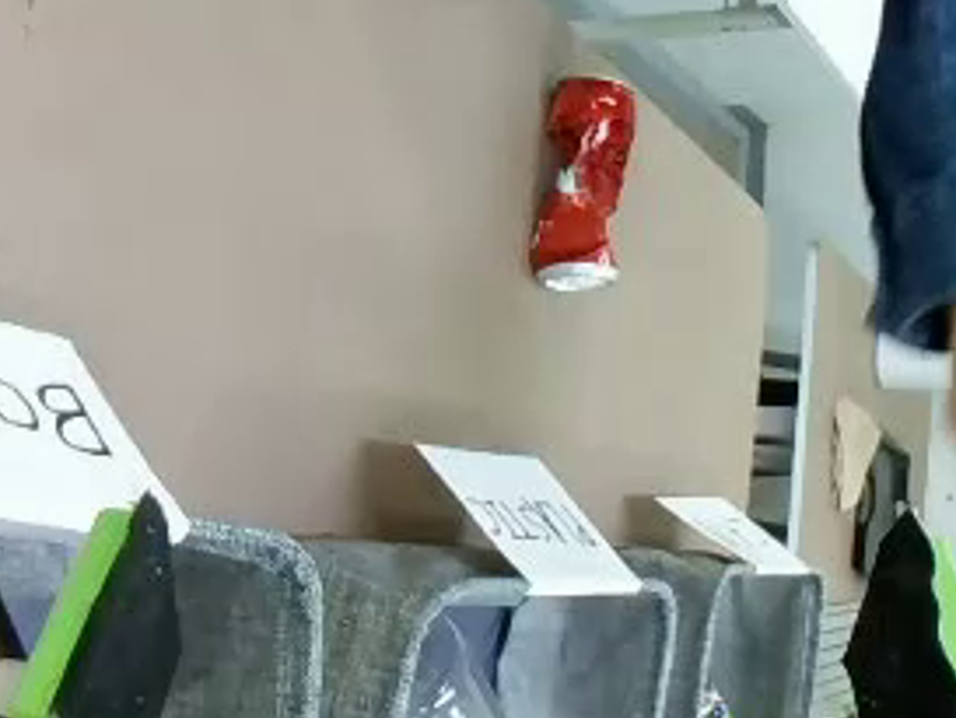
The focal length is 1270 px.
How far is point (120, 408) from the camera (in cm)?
48.9
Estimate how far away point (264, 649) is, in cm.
44.5
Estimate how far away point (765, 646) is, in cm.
100.5
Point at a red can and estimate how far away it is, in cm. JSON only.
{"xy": [593, 113], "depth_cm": 77.9}
